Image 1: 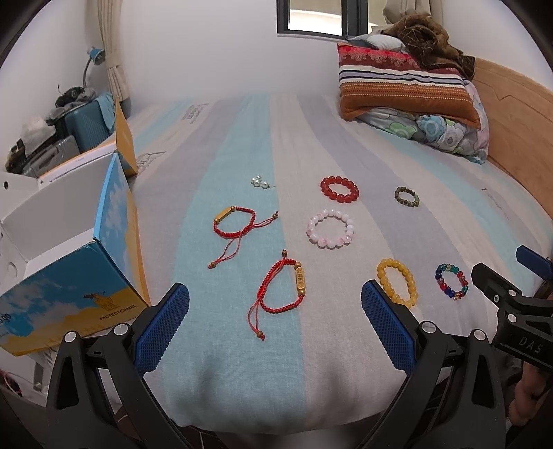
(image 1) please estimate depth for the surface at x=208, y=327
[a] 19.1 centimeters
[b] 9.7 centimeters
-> a
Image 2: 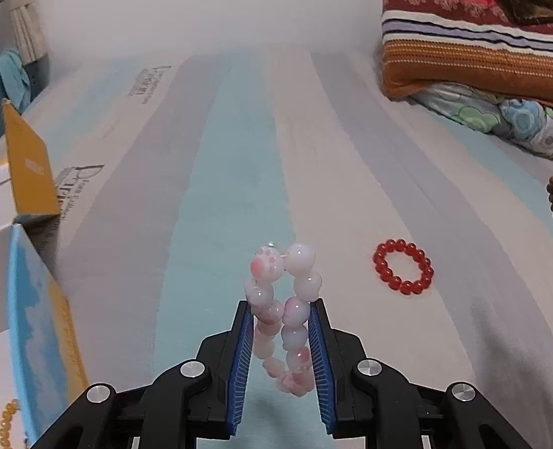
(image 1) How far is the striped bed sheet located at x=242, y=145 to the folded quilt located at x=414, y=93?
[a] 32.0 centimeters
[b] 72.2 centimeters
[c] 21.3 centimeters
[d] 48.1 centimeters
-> b
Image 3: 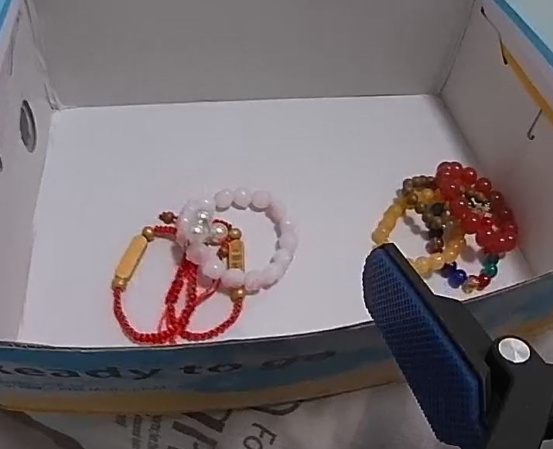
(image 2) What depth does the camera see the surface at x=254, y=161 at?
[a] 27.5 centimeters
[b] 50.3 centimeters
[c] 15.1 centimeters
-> b
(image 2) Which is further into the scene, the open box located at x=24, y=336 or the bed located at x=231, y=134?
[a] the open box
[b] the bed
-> b
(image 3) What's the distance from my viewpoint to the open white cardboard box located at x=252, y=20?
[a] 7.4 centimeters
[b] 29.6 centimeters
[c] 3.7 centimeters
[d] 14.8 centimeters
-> b
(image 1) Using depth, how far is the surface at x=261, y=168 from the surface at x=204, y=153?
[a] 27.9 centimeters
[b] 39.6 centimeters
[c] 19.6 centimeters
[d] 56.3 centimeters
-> c
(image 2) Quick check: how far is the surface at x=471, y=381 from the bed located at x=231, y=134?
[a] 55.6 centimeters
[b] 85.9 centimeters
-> a
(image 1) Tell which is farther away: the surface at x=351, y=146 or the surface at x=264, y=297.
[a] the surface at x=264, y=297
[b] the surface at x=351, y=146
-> b
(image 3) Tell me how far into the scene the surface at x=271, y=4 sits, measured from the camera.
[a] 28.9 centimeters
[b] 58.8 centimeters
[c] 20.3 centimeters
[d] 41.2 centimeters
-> a
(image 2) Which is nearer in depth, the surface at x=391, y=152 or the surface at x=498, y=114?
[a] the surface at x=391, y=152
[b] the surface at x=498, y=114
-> a
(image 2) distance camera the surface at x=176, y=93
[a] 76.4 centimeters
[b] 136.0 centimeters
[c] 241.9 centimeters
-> a
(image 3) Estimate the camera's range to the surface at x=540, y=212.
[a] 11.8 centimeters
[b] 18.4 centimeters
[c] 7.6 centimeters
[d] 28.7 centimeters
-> d
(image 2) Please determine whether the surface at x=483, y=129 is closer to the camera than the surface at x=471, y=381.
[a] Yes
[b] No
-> b
